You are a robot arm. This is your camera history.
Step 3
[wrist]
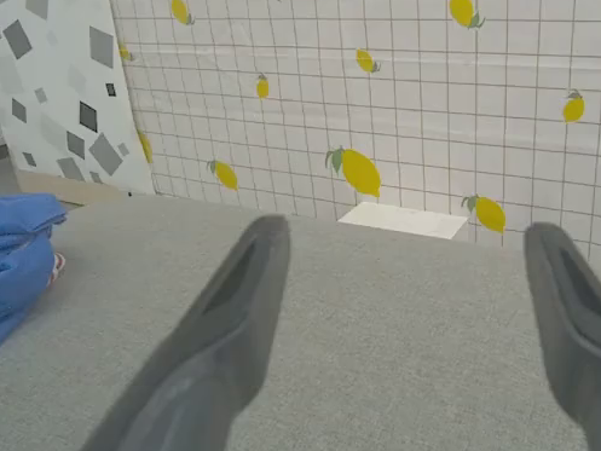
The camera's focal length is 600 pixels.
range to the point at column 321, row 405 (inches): 13.1
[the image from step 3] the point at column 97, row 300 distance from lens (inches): 18.8
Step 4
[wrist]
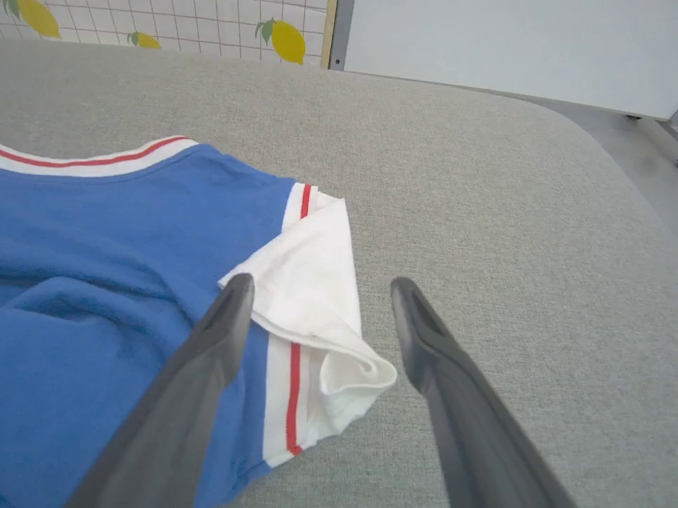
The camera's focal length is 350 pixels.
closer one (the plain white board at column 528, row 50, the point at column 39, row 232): point at column 39, row 232
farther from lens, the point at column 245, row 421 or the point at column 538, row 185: point at column 538, row 185
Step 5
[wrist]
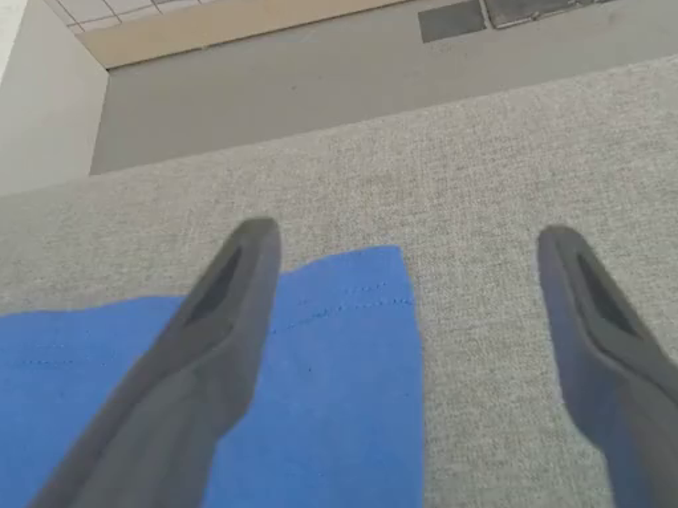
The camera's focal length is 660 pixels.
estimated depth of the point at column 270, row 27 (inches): 29.8
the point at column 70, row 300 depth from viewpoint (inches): 9.2
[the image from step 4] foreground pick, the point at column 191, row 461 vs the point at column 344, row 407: point at column 191, row 461
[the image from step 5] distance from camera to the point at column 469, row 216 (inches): 8.0
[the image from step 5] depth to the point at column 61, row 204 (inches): 10.3
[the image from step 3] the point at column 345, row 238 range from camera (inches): 20.5
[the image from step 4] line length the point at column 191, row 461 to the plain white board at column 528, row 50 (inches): 48.8
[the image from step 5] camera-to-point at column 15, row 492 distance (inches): 7.9
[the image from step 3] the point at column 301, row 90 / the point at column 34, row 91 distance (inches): 31.2
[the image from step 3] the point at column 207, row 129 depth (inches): 50.6
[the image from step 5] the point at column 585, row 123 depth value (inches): 8.3
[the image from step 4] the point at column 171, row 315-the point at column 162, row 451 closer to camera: point at column 162, row 451
